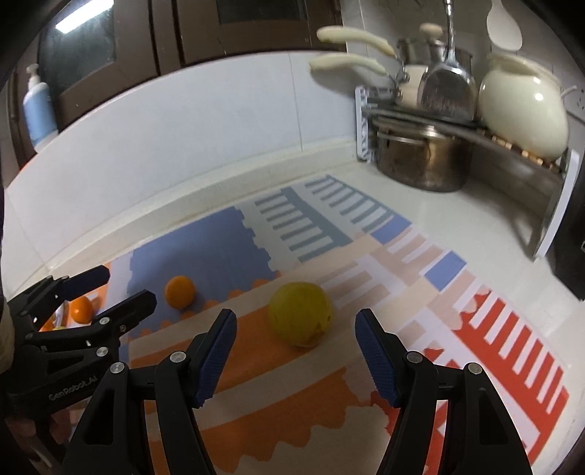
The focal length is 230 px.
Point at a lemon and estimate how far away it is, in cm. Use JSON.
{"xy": [301, 314], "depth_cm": 14.7}
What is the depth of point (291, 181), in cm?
39.2
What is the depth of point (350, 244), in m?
0.252
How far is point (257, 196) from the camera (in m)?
0.358
